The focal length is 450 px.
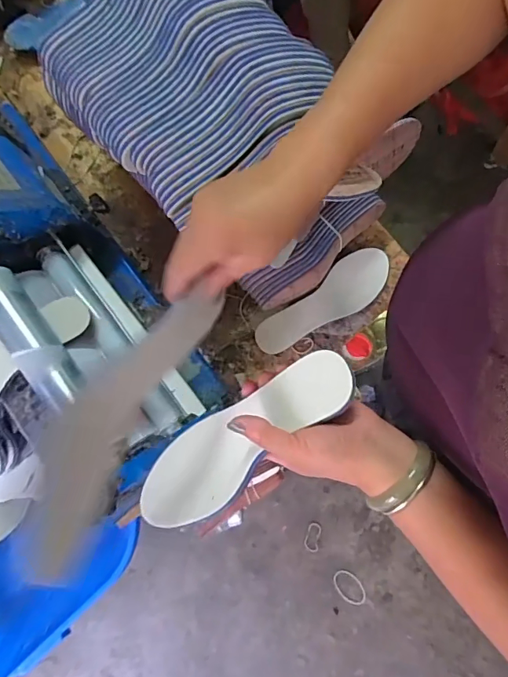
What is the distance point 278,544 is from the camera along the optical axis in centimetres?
132.4

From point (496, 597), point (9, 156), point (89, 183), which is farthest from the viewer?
point (89, 183)

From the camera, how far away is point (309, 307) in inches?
26.51

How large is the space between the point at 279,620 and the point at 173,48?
1.38 m

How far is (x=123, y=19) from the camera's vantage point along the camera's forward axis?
1.592 ft

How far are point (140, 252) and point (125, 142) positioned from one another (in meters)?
0.28

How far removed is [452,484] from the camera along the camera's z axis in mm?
350

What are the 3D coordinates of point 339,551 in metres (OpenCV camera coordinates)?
(0.255, 0.598, 1.291)

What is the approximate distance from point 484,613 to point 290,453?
0.18 meters

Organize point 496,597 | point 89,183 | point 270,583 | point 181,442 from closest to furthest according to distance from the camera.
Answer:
1. point 496,597
2. point 181,442
3. point 89,183
4. point 270,583

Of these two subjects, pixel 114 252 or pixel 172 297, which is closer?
pixel 172 297

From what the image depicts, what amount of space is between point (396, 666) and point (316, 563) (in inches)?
13.25

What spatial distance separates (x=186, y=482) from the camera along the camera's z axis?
1.445 ft

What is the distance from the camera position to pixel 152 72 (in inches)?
19.28

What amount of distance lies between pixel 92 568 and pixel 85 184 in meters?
0.65

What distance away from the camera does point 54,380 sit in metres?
0.54

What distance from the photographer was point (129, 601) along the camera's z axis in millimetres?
1378

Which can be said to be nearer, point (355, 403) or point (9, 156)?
point (355, 403)

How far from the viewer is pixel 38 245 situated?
2.150 feet

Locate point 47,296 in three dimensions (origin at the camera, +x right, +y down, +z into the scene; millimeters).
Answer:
(-266, -60, 636)

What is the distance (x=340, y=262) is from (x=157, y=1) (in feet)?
1.30

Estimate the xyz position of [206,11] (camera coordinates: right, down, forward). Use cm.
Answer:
(-4.9, -35.2, 46.5)

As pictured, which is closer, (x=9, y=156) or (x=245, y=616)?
(x=9, y=156)
